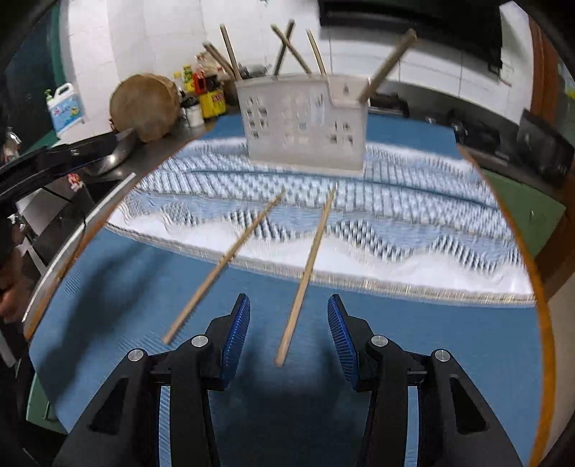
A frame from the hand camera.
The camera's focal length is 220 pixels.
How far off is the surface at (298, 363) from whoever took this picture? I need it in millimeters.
152mm

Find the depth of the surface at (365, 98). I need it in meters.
0.222m

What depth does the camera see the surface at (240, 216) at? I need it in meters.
0.274m

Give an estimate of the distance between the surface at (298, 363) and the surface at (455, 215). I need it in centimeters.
26.9cm

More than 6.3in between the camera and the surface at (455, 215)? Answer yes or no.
yes

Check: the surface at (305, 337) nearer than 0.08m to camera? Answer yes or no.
no

